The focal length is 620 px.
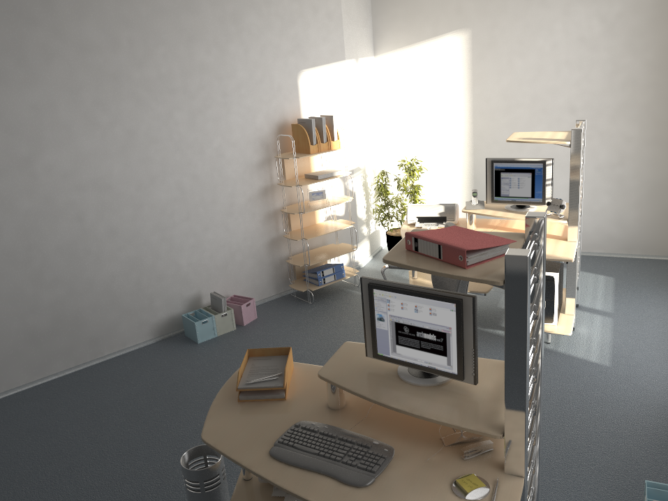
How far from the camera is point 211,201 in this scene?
5387 millimetres

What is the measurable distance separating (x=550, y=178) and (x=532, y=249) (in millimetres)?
2671

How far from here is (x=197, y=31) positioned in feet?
16.4

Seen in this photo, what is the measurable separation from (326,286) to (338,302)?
453 millimetres

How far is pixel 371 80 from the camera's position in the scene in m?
6.68

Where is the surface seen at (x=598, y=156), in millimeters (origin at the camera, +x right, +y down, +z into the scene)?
(2600, -923, 6113)

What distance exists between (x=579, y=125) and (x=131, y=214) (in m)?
3.58

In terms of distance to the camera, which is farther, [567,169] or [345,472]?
[567,169]

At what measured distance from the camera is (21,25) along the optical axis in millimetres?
4210

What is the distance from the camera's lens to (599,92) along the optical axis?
5932mm

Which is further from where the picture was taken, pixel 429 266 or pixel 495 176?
pixel 495 176

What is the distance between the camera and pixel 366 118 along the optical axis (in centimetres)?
658

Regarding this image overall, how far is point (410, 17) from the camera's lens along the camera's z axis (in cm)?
642

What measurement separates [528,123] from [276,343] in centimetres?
341

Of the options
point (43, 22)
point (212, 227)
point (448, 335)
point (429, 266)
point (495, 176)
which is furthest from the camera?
point (212, 227)

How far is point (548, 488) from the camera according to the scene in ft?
10.5

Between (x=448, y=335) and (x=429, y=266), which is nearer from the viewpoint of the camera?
(x=429, y=266)

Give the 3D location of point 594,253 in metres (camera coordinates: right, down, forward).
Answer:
(2.68, 0.03, 6.40)

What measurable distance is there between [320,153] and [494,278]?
12.0ft

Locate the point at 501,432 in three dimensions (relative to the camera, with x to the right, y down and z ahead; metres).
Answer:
(0.60, 0.65, 2.22)

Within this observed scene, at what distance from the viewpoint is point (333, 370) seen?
274 cm

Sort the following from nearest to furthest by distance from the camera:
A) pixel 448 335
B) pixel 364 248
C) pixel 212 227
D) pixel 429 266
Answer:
1. pixel 429 266
2. pixel 448 335
3. pixel 212 227
4. pixel 364 248

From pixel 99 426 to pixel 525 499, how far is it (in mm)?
2912
